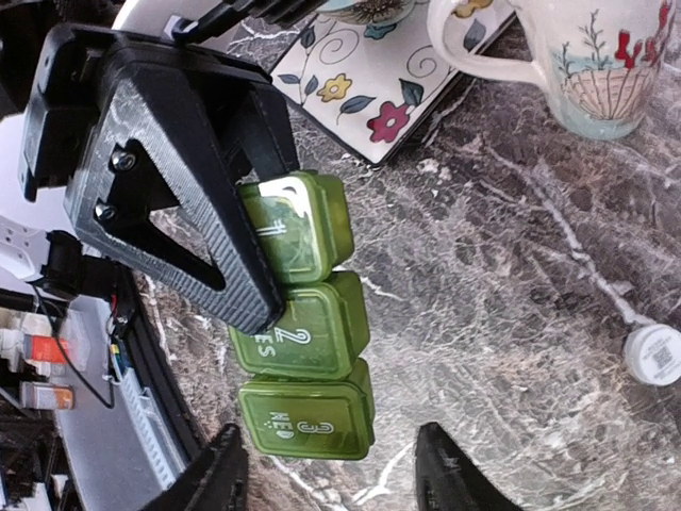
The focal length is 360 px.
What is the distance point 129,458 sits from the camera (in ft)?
1.335

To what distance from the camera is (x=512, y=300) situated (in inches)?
7.95

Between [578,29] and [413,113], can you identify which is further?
[413,113]

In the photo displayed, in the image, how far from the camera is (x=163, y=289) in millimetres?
425

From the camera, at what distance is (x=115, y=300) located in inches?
18.91

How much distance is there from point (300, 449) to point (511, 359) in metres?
0.147

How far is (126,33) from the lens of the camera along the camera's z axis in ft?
0.295

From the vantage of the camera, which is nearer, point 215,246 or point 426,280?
point 215,246

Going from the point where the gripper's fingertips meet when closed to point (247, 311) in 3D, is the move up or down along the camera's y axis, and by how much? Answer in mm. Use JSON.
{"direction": "up", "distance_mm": 37}

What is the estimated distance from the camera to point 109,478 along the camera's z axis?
1.438 ft

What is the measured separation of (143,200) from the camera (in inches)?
4.34

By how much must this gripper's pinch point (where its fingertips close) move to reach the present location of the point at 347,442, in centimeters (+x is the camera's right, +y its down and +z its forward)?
(0.5, 0.4, 0.7)

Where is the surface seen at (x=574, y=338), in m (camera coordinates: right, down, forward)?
(0.141, 0.047, 0.175)

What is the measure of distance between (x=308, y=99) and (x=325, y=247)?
274 millimetres

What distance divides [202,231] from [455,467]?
0.277ft

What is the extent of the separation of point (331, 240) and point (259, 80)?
3.10 inches

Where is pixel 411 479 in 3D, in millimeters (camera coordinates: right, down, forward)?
(54, 149, 209)

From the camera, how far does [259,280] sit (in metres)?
0.093

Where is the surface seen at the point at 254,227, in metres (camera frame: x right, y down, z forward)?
(-0.020, -0.008, 0.096)

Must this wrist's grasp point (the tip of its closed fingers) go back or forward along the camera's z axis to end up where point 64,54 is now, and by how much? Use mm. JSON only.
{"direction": "back", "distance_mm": 20}

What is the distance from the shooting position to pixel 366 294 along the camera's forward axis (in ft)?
0.858

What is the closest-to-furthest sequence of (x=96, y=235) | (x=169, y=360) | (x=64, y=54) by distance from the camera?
(x=64, y=54) < (x=96, y=235) < (x=169, y=360)

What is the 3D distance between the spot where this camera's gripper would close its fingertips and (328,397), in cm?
1.3

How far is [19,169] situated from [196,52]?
0.256ft

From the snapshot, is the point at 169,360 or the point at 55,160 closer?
the point at 55,160

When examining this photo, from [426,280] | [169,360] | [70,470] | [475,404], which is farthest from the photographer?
[70,470]

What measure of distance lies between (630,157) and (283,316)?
0.748ft
